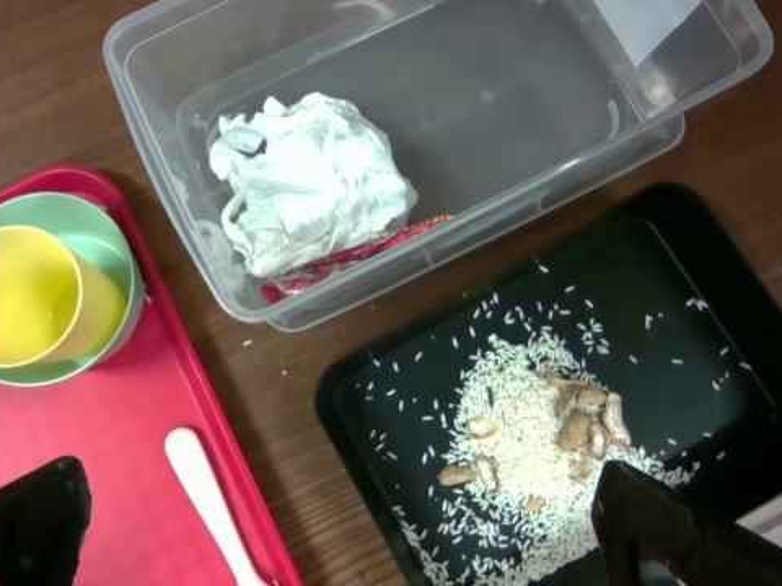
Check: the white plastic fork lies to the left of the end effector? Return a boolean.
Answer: true
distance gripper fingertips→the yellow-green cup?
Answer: about 30.0 cm
